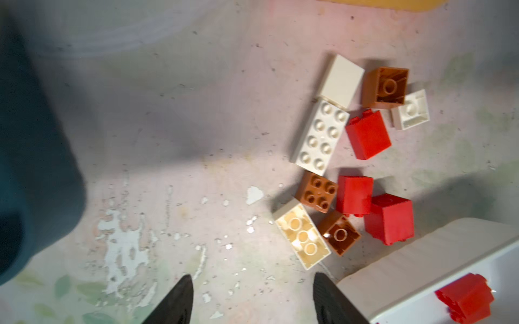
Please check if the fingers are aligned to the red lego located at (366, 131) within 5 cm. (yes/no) no
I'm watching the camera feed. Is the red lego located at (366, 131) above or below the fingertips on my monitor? Above.
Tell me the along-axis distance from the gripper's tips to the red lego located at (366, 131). Roughly 4.9 in.
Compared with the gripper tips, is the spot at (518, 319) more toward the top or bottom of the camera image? Bottom.
